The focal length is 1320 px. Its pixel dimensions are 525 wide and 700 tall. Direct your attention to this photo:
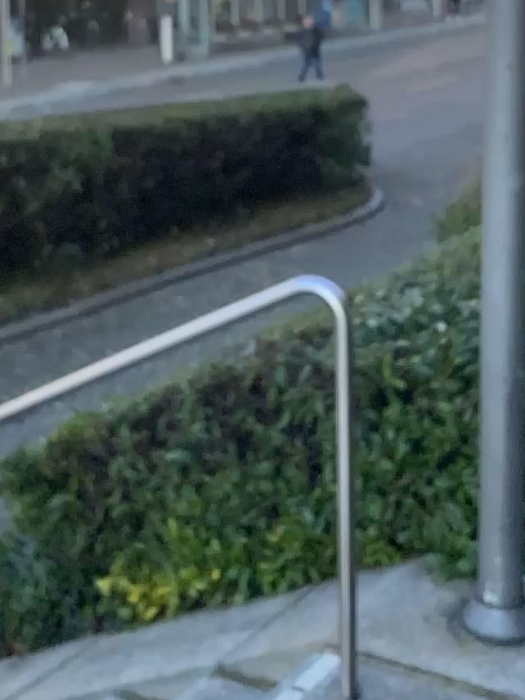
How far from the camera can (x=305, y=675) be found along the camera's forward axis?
3.22 m

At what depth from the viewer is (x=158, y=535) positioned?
443 centimetres

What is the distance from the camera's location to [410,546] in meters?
3.90

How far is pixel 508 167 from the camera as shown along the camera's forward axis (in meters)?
3.28

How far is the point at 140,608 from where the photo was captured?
176 inches

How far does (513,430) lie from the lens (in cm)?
342

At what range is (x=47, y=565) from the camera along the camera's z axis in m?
4.80

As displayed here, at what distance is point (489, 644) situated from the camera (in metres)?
3.43

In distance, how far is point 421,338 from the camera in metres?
3.99
